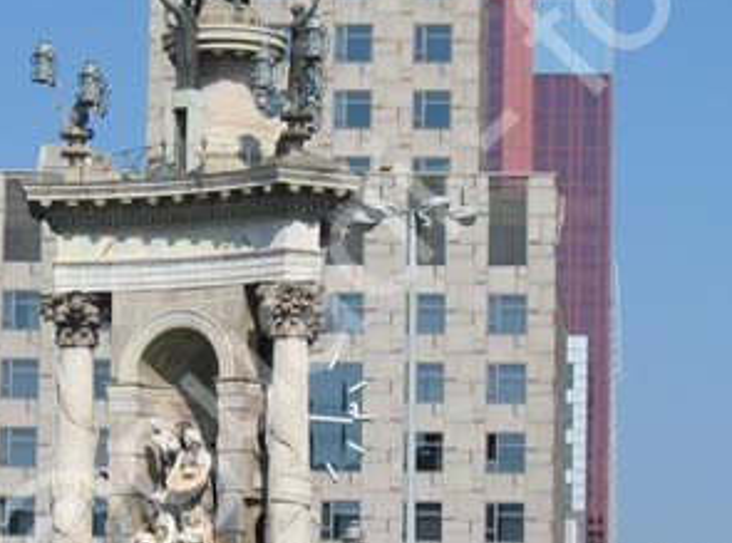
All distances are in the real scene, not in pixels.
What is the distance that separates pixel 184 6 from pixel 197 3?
0.33 metres

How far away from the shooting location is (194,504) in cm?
6570

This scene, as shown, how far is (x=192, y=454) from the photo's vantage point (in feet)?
216

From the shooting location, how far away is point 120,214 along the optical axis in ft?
221

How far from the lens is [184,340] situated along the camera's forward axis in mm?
67234

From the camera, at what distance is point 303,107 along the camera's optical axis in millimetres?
66917

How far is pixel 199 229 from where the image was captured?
66.8 metres

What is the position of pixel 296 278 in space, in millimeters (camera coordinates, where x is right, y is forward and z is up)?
(-1407, 65626, -151)

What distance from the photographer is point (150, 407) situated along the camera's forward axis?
6703 cm

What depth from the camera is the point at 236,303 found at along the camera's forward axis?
6618cm

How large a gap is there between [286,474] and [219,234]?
5.35m

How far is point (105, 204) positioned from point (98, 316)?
2381 mm

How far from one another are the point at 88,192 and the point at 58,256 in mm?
2087

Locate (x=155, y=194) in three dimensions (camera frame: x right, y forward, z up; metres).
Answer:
(-4.34, 66.77, 1.58)

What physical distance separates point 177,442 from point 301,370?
3116 millimetres

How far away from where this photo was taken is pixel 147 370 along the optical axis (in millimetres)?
67288

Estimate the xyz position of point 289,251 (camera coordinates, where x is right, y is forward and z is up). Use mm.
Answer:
(-1557, 65632, 402)

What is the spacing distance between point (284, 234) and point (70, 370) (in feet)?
19.0
